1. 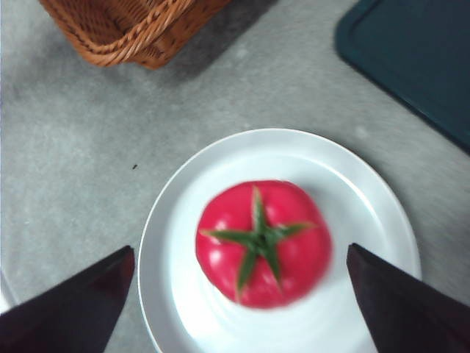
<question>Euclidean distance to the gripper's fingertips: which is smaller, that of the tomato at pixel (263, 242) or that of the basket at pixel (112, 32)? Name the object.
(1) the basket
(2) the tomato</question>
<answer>(2)</answer>
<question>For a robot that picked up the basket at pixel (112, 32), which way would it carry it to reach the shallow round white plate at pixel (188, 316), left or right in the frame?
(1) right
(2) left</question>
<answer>(1)</answer>
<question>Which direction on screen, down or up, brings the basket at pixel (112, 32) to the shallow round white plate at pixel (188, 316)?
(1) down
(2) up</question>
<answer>(1)</answer>
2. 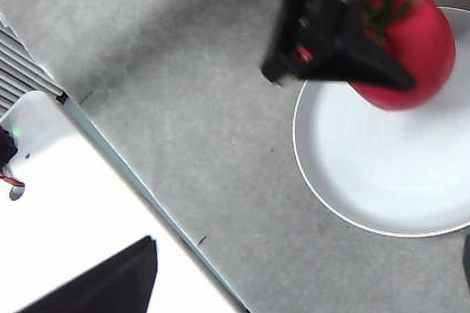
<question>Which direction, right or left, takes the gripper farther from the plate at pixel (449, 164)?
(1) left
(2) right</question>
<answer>(1)</answer>
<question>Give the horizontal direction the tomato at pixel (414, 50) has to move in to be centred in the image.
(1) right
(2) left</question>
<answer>(2)</answer>
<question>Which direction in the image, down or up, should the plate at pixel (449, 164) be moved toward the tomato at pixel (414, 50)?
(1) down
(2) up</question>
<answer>(2)</answer>
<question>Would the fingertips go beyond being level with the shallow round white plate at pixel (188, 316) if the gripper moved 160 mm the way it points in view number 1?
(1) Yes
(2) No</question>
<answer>(1)</answer>
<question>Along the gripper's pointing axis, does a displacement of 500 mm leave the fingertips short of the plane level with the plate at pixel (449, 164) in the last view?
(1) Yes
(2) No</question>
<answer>(2)</answer>
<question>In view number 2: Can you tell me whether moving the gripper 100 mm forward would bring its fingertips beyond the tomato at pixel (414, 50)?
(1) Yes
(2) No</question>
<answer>(2)</answer>
